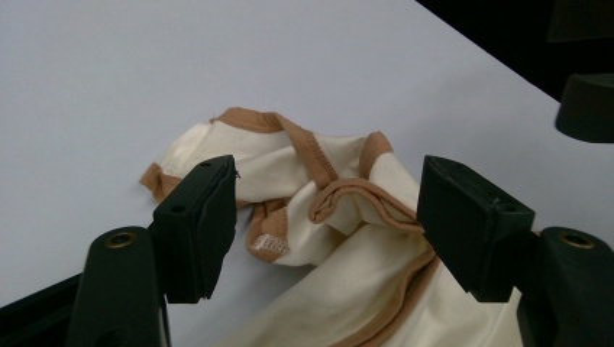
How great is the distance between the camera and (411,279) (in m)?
0.13

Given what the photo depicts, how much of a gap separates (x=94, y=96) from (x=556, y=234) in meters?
0.23

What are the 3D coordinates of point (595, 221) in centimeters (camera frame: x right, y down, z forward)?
(20.3, 3.4, 21.9)

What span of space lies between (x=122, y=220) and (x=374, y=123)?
0.17 metres

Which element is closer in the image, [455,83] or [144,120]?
[144,120]

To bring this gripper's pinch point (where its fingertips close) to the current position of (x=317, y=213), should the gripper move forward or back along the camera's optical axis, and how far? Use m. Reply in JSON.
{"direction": "forward", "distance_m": 0.022}

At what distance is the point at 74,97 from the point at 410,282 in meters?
0.21

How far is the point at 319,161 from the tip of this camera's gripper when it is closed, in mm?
41

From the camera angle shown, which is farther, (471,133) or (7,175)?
(471,133)

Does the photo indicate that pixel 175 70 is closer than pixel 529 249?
No

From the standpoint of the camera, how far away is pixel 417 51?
285mm

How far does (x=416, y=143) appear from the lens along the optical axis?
0.22m

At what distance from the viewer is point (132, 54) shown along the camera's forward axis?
213 mm

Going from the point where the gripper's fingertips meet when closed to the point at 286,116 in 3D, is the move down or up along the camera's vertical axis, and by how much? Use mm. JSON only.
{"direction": "up", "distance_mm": 40}

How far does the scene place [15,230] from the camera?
14.3cm

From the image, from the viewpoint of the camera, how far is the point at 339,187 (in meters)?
0.12

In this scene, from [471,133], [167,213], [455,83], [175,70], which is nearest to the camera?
[167,213]

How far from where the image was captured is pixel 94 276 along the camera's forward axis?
54 mm

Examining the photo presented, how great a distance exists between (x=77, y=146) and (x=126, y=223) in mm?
56

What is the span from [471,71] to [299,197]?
0.23 m

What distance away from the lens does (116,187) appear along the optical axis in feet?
0.53

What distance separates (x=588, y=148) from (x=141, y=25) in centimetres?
37.2

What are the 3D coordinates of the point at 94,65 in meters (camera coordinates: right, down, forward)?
(-0.137, -0.070, 0.202)

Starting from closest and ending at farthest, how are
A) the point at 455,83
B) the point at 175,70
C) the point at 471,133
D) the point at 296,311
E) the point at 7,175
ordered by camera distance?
the point at 296,311
the point at 7,175
the point at 175,70
the point at 471,133
the point at 455,83

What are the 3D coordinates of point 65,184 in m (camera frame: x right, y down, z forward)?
(-0.123, 0.005, 0.159)

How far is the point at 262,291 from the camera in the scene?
151 mm

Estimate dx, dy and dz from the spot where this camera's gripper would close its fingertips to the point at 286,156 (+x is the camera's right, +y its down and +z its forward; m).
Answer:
(-0.020, -0.010, 0.043)
